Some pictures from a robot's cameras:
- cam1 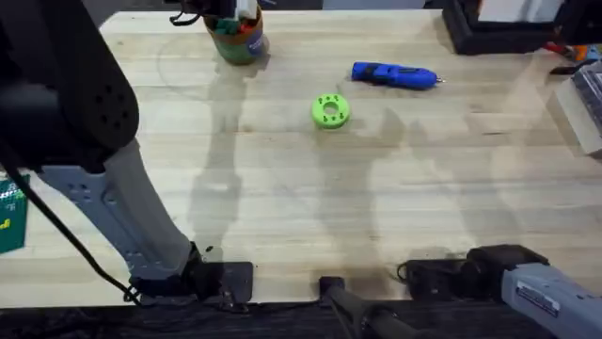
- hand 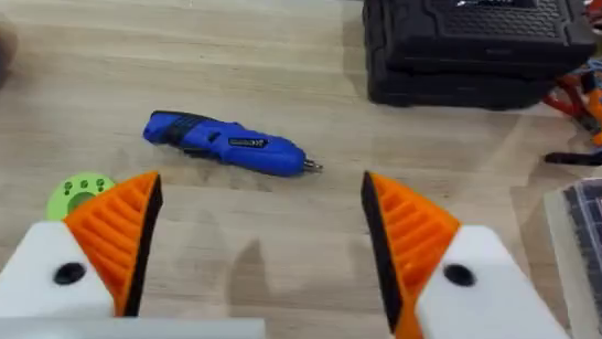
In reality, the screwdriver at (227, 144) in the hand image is 5.3 cm wide.
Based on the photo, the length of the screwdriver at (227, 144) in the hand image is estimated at 22.4 cm.
